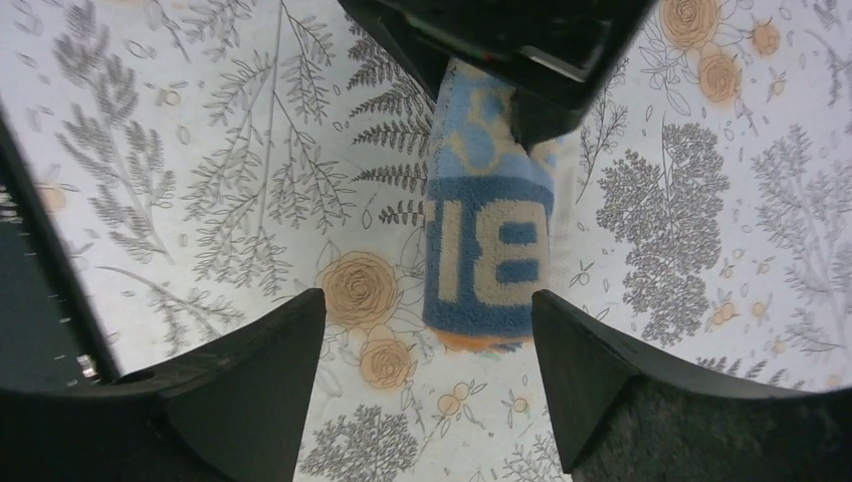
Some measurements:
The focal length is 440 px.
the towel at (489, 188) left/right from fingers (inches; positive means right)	1
